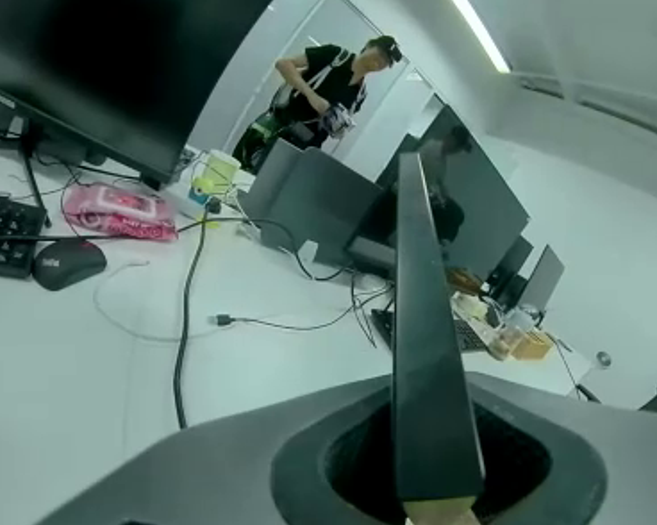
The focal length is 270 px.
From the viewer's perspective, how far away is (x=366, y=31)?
2.375 metres

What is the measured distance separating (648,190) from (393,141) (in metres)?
3.239

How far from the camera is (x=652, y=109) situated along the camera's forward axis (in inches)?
52.95

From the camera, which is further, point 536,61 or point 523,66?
point 523,66

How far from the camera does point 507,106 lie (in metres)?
3.171

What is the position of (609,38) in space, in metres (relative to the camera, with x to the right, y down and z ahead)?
(2.567, -2.301, 1.163)

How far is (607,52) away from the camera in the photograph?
1.313m

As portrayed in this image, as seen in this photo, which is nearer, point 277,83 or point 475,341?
point 475,341

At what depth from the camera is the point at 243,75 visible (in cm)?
239.9

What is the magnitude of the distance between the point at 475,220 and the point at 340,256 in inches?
15.06

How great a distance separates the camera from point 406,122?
3088 mm

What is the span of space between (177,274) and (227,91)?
2.738 m

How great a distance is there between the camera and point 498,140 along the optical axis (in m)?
3.189

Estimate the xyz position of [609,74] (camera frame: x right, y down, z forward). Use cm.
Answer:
(297.8, -219.6, 150.5)

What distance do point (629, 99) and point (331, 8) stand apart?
3.709m

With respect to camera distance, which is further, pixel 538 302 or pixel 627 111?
pixel 627 111

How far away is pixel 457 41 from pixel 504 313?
354.5cm

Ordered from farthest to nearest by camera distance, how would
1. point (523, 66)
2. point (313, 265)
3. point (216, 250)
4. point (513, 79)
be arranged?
point (513, 79), point (523, 66), point (313, 265), point (216, 250)

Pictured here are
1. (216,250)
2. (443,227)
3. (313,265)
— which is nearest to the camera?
(216,250)

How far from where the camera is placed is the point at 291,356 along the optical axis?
1.283 ft

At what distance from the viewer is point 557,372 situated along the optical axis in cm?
83.0

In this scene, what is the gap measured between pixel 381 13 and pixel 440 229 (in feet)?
10.291

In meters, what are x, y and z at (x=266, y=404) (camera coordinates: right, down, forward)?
(-0.076, 0.159, 0.303)
